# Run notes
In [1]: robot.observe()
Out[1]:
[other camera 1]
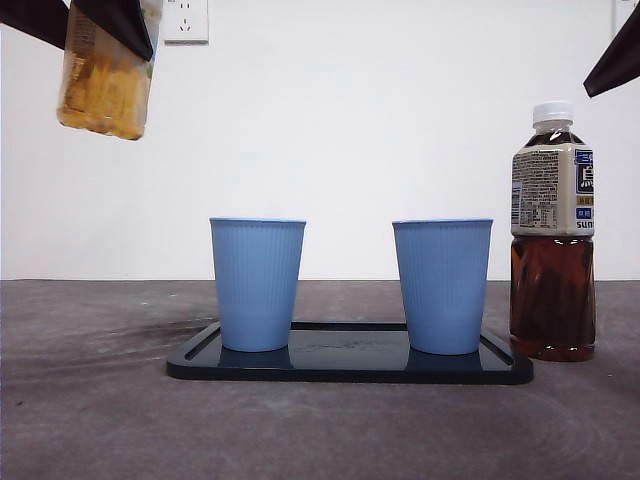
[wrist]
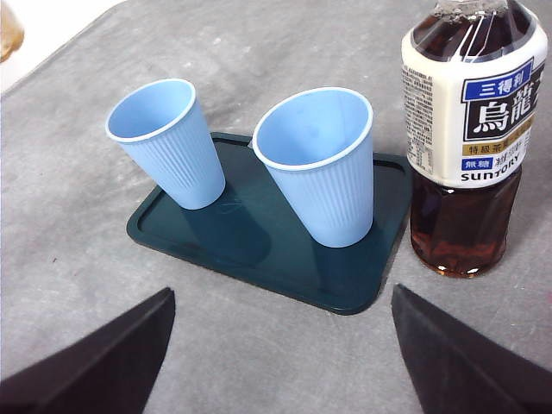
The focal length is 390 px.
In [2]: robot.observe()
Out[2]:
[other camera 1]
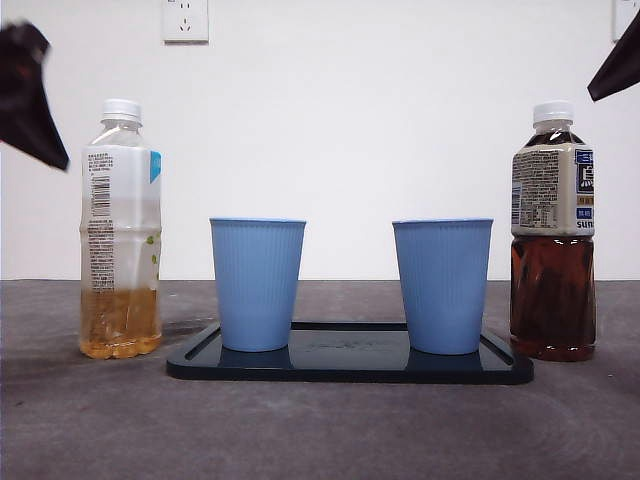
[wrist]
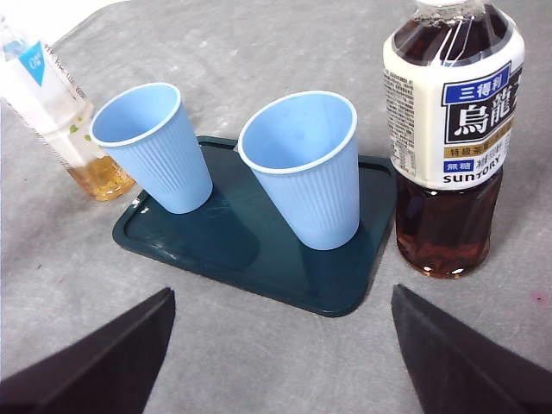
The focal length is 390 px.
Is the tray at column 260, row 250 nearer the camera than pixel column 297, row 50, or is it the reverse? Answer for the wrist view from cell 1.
the tray at column 260, row 250
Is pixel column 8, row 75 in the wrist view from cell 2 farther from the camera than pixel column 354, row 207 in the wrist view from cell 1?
yep
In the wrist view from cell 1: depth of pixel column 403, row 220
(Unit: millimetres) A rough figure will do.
about 321 mm
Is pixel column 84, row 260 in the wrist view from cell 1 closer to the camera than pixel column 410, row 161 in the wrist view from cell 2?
nope
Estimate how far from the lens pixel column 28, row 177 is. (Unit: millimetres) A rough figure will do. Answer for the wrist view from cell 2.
about 514 mm
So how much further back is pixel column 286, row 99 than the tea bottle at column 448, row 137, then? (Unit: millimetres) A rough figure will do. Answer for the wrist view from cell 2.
about 104 mm
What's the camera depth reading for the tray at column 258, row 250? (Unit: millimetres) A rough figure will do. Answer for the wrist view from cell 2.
about 338 mm
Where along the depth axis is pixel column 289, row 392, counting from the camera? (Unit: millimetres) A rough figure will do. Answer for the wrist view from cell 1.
about 263 mm
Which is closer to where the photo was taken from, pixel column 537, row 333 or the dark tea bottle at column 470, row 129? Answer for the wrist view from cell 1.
the dark tea bottle at column 470, row 129
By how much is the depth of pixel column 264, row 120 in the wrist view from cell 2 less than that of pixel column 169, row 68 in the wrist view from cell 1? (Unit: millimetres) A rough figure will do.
316 mm
